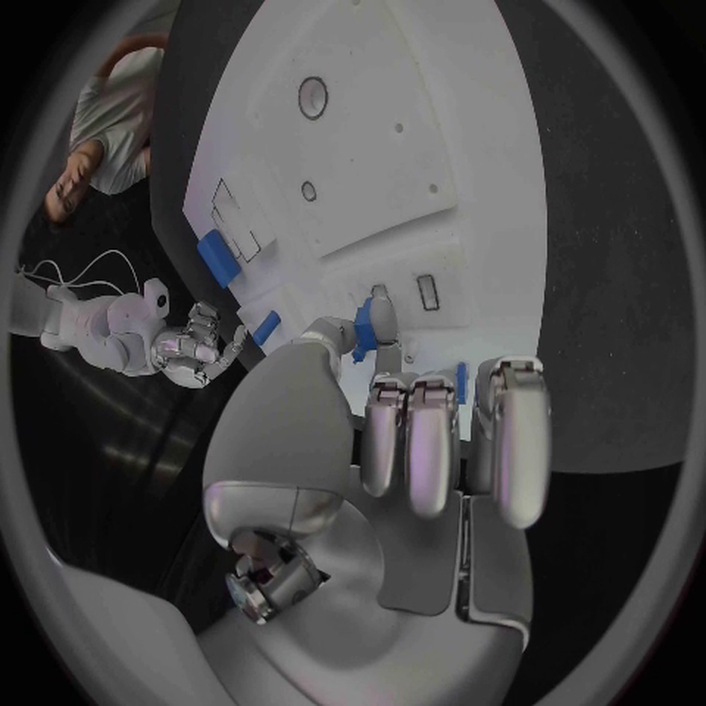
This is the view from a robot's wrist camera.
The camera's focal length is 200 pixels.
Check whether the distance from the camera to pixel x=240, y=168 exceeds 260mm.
No
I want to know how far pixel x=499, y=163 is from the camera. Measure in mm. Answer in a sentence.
Pixel x=499, y=163 sits about 63mm away.
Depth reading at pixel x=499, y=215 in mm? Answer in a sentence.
It's about 78mm away.
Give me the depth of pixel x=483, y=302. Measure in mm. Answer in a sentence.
It's roughly 113mm from the lens.
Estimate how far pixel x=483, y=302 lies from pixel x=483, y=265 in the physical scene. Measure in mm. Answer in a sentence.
My estimate is 22mm.
